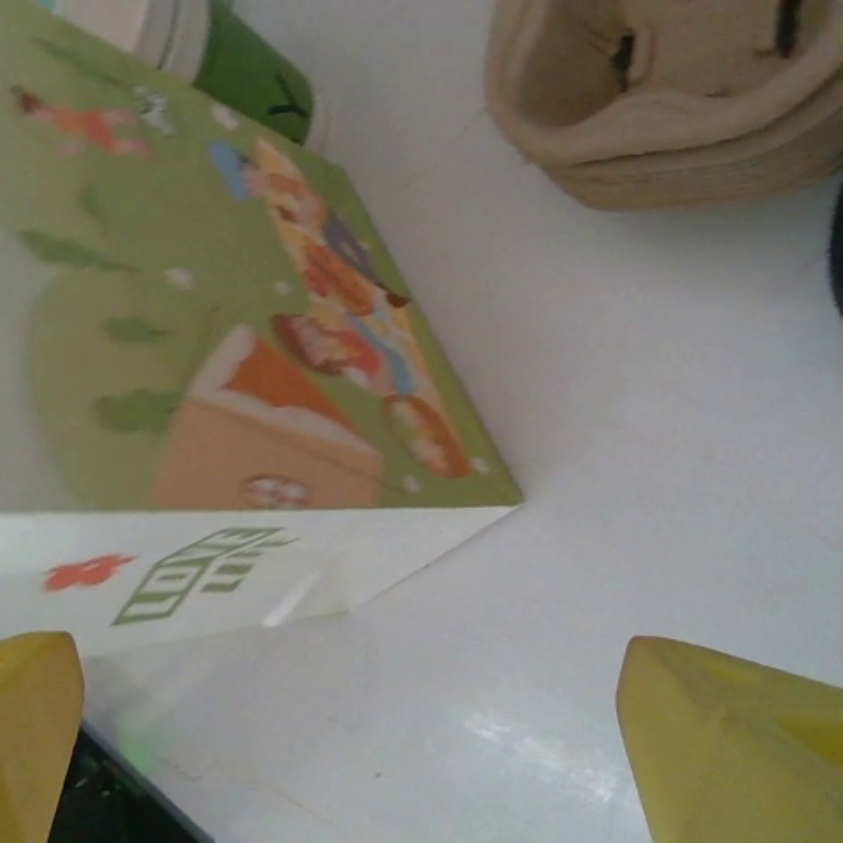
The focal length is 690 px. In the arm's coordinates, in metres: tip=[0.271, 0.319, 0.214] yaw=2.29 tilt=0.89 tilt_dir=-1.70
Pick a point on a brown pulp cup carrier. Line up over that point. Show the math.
Brown pulp cup carrier: at (650, 104)
Going straight down, the gripper lands at: (698, 586)
Gap right in the image ≈ 0.018 m, after correcting for the viewing angle (in raw pixels, the point is left of the landing spot)
Gap up in the image ≈ 0.130 m
Image right, in the arm's axes = (cos(yaw), sin(yaw)) = (cos(2.29), sin(2.29)) = (-0.659, 0.752)
Image up, in the arm's axes = (-sin(yaw), cos(yaw)) = (-0.752, -0.659)
Move = gap right × image right + gap up × image up = 0.018 × (-0.659, 0.752) + 0.130 × (-0.752, -0.659) = (-0.110, -0.072) m
Target = tip + move = (0.271, 0.319) + (-0.110, -0.072) = (0.161, 0.247) m
Length of the move = √((-0.110)² + (-0.072)²) = 0.131 m
Lined up to begin with (within 0.02 m)? 0.131 ≥ 0.02, so no
